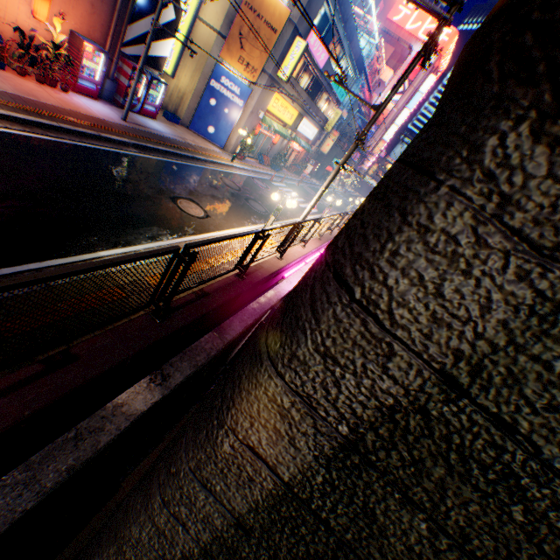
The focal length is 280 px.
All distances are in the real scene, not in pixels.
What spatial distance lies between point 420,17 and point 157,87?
62870 millimetres

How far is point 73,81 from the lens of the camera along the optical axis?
11602 mm

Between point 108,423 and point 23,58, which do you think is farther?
point 23,58

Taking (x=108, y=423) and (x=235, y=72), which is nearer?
(x=108, y=423)

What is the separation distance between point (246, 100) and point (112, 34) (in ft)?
28.1

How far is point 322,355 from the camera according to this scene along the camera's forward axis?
941 mm

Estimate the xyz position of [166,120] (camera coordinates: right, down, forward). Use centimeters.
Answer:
(-728, -1027, 1800)

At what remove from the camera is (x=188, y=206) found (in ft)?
35.6

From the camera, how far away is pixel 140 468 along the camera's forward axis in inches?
344

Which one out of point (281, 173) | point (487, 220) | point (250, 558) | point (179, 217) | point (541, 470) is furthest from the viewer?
point (281, 173)

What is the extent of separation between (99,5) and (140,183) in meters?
8.49

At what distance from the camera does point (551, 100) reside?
58 cm

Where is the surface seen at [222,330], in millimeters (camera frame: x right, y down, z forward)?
(-1243, 1091, 6074)

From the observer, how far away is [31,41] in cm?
1007

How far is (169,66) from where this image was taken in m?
18.1

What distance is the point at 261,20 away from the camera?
16734 mm

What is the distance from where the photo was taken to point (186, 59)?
58.6 ft

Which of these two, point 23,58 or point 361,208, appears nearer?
point 361,208

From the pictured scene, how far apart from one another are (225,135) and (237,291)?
17.9m

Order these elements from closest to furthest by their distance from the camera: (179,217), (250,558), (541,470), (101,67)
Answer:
(541,470) < (250,558) < (179,217) < (101,67)

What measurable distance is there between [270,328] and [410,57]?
73.3 meters

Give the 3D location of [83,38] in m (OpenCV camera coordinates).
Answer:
(-8.06, -9.89, 11.49)

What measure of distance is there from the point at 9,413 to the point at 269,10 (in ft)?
72.9
